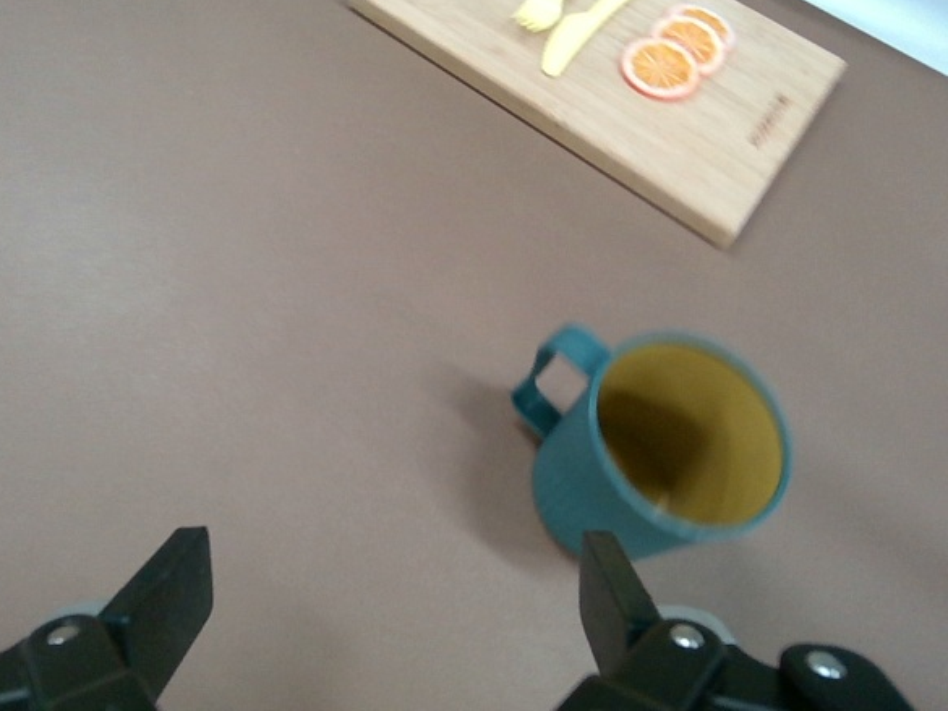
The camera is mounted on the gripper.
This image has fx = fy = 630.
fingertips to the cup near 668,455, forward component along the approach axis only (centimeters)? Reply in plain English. For the fingertips to be even with the cup near 668,455, the arm must advance 15.2 cm.
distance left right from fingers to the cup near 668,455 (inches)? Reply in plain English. With respect to the gripper tips, the lateral displacement of the cup near 668,455 is 5.1 in to the right.
